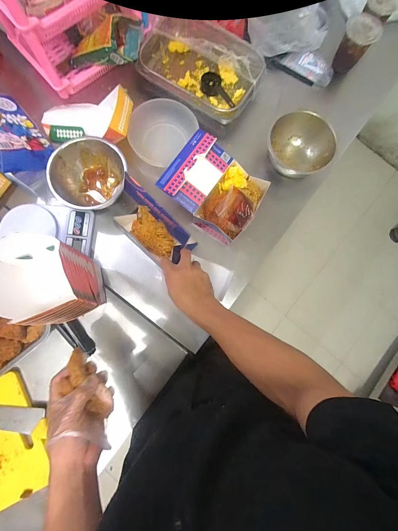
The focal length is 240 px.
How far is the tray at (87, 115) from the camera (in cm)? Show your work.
Opposite edges: (45, 135), (133, 105)
True size ≈ 22.5 cm
Size in the image = √((133 − 45)² + (135 − 105)²) = 93 px
Depth = focal length × true size / size in the image = 240 × 22.5 / 93 = 58.1 cm
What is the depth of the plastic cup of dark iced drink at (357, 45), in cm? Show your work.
Opposite edges: (380, 20), (333, 71)
True size ≈ 18.8 cm
Size in the image = √((380 − 333)² + (71 − 20)²) = 69 px
Depth = focal length × true size / size in the image = 240 × 18.8 / 69 = 65.4 cm
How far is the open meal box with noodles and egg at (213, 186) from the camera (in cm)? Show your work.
Opposite edges: (175, 157), (252, 220)
True size ≈ 23.7 cm
Size in the image = √((252 − 175)² + (220 − 157)²) = 99 px
Depth = focal length × true size / size in the image = 240 × 23.7 / 99 = 57.5 cm
